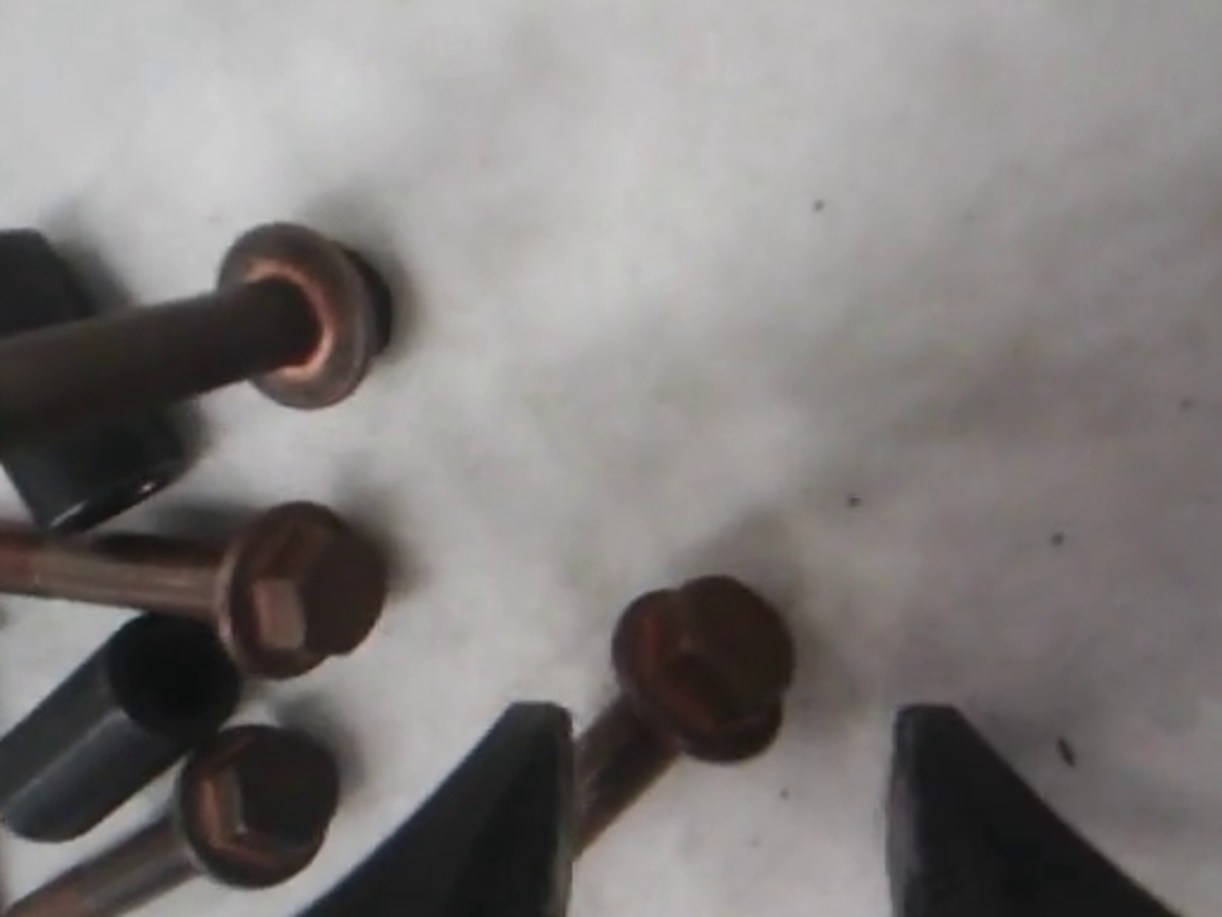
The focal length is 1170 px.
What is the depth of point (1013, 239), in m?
0.107
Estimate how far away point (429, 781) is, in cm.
14.9
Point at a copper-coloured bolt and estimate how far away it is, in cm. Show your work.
Location: (701, 648)
Opposite edges: (620, 621), (693, 757)
Apparent size = sqrt((693 - 620)^2 + (757 - 621)^2) = 154 px
True size: about 1.6 cm
Depth = focal length * true size / apparent size = 1170 * 1.6 / 154 = 12.2 cm
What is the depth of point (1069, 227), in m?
0.105
